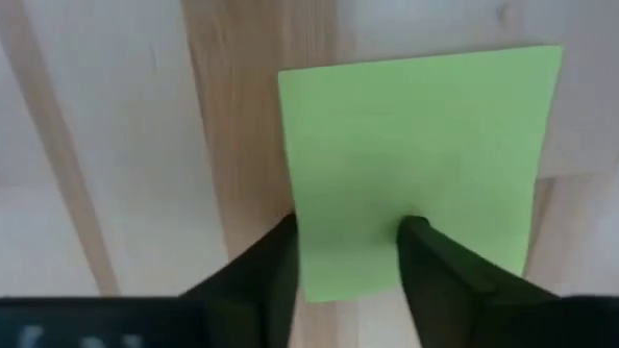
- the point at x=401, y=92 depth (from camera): 8.9 cm.
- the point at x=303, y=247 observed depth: 10.5 cm.
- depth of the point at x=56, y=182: 8.7 cm.
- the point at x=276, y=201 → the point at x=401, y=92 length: 4.6 cm.
